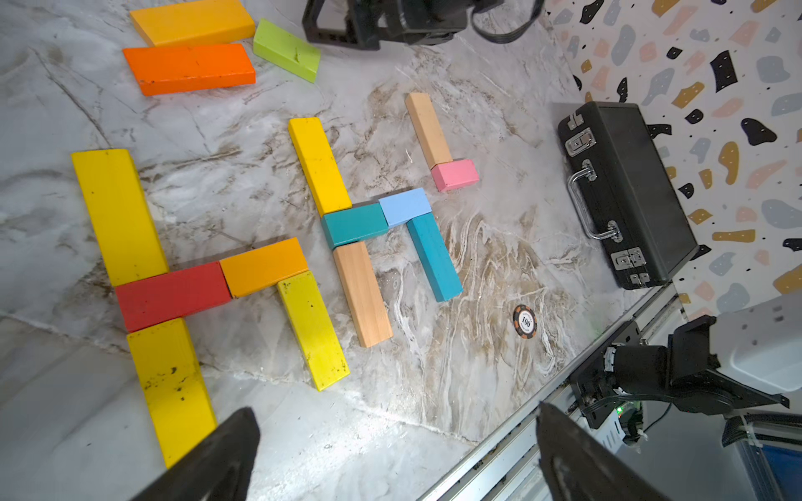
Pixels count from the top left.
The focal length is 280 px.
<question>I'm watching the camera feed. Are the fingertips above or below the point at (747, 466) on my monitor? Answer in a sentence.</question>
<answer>The fingertips appear above the point at (747, 466) in the 2D image.</answer>
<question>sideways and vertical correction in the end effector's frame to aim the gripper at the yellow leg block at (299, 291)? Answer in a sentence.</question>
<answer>The alignment correction needed for the yellow leg block at (299, 291) in gripper coordinates is 3.2 inches to the left and 1.5 inches down.</answer>
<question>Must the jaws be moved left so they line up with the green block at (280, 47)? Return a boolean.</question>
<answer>True</answer>
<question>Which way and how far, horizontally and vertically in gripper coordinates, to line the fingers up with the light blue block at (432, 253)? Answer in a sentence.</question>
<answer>It's 1.6 inches to the right and 1.7 inches down in the gripper's frame.</answer>
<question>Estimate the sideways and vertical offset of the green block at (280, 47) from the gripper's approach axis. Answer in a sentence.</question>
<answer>The in-plane displacement from the gripper axis to the green block at (280, 47) amounts to 4.5 inches to the left and 5.4 inches up.</answer>
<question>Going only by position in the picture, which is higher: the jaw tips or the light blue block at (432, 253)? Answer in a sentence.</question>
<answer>In the picture, the light blue block at (432, 253) appears higher than the jaw tips.</answer>
